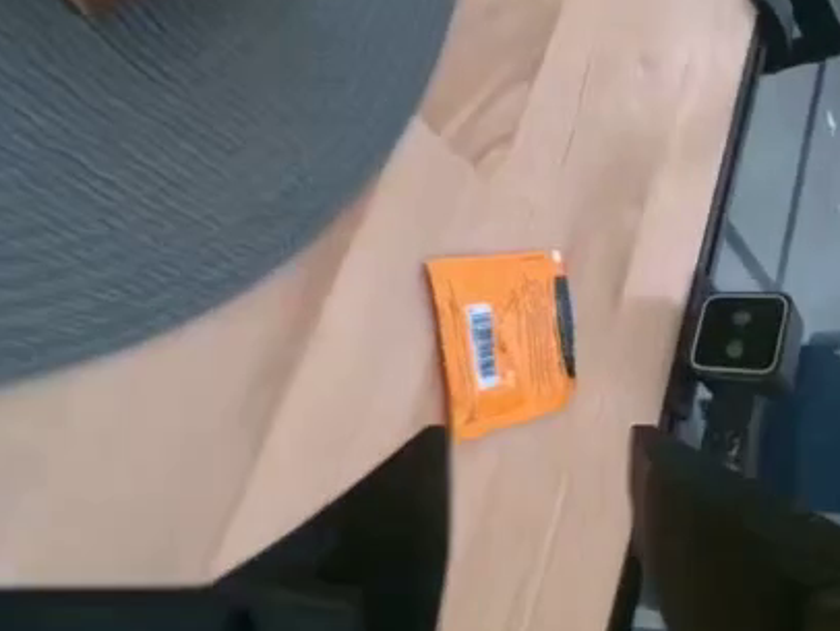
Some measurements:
From the end effector fingertips to the lone orange sachet it is 149 mm.
